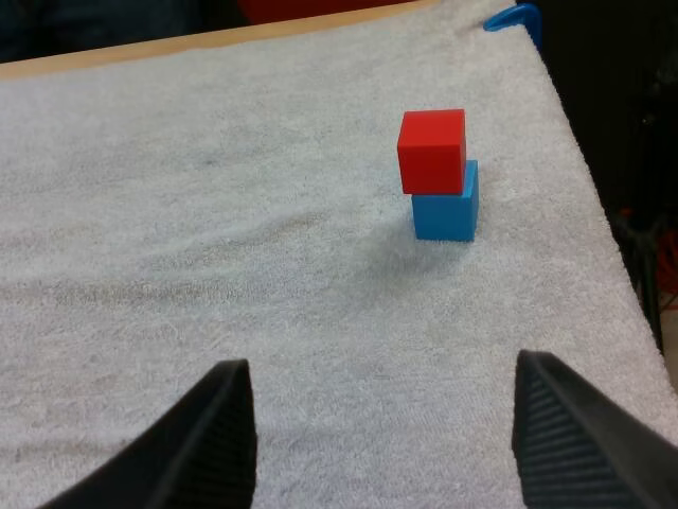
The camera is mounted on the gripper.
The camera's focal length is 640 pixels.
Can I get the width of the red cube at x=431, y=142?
Around 4.1 cm, I'd say.
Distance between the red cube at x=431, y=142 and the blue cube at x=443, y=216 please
Roughly 5.6 cm.
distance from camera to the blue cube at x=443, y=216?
Depth: 43.0 cm.
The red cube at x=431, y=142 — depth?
Approximately 39.5 cm.
